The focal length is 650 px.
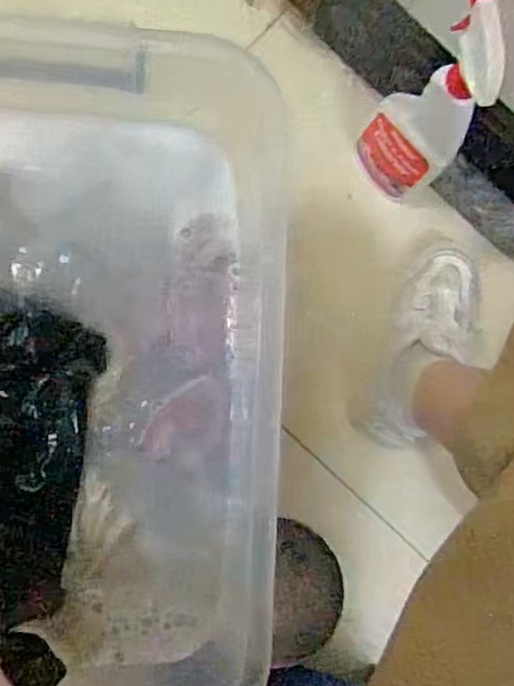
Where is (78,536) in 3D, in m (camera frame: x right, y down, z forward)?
(-0.140, 0.152, 0.498)

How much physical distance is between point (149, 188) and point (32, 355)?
16.4 cm

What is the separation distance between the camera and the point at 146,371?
0.52 meters

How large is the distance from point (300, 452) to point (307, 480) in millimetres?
34

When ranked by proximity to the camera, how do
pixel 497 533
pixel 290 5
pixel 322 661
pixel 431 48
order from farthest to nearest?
pixel 290 5, pixel 431 48, pixel 322 661, pixel 497 533

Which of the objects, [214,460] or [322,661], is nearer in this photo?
[214,460]

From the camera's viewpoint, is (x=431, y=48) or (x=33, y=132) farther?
(x=431, y=48)

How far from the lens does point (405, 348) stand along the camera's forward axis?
681mm

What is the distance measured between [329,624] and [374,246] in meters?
0.42

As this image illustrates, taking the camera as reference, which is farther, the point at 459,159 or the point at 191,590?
the point at 459,159

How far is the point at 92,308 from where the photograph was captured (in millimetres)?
518

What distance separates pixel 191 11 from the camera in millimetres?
804

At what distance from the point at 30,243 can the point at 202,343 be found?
6.27 inches

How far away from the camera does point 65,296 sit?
516 millimetres

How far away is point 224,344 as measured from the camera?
1.724 ft

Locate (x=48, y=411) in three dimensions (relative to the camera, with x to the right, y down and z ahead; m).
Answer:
(-0.165, 0.054, 0.505)

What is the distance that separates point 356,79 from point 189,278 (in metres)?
0.39

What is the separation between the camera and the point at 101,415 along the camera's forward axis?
512 mm

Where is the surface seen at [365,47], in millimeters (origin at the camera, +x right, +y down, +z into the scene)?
(121, -331, 755)

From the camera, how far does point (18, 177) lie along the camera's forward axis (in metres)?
0.52

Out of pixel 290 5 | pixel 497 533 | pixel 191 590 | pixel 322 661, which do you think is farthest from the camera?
pixel 290 5

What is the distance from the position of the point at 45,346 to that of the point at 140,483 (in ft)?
0.43

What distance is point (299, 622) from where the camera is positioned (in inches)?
25.08
